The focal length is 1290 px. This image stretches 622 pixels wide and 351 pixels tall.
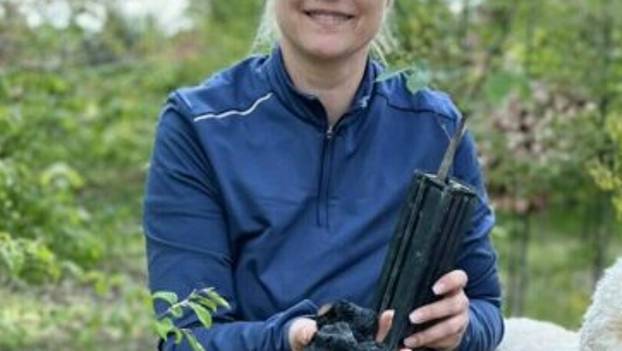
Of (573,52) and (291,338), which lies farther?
(573,52)

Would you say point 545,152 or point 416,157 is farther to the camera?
point 545,152

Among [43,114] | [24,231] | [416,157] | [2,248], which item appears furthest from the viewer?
[43,114]

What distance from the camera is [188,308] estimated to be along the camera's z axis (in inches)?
110

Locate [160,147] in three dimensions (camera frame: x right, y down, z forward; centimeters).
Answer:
(-35, -7, 305)

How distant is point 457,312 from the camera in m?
2.75

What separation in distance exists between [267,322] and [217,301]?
0.92 ft

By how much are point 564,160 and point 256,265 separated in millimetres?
5168

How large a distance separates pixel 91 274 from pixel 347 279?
68 centimetres

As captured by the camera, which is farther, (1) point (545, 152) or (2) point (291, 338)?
(1) point (545, 152)

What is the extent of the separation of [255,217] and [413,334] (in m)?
0.48

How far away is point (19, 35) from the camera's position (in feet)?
28.3

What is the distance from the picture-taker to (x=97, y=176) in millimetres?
10177

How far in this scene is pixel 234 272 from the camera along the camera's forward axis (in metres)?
3.01

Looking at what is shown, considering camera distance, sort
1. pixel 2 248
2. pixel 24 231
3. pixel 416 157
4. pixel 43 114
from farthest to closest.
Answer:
pixel 43 114 > pixel 24 231 > pixel 2 248 > pixel 416 157

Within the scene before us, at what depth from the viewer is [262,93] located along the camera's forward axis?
10.2 feet

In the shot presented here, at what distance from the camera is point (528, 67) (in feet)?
25.7

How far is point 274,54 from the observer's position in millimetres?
3185

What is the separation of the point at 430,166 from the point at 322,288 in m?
0.40

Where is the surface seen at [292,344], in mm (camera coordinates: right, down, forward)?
(-36, 341, 2593)

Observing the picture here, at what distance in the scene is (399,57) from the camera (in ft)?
12.4

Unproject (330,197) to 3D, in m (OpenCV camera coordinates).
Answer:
(0.05, 0.05, 3.00)

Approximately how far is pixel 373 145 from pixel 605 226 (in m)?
5.59
